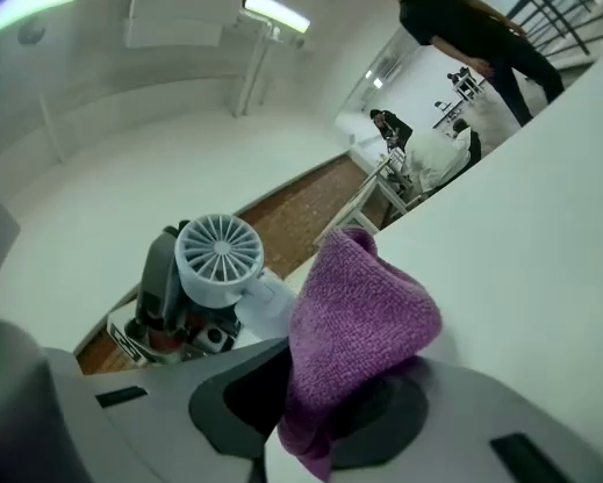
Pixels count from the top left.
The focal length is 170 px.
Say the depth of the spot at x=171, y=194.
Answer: about 4.0 feet
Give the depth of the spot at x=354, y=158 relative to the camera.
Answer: about 10.5 feet
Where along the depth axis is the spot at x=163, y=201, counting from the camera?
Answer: about 3.8 feet
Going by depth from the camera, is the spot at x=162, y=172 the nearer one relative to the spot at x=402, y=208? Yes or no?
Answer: yes
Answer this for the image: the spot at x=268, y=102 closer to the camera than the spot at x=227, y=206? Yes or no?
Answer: no
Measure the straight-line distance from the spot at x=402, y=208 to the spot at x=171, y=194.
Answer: about 7.2 feet
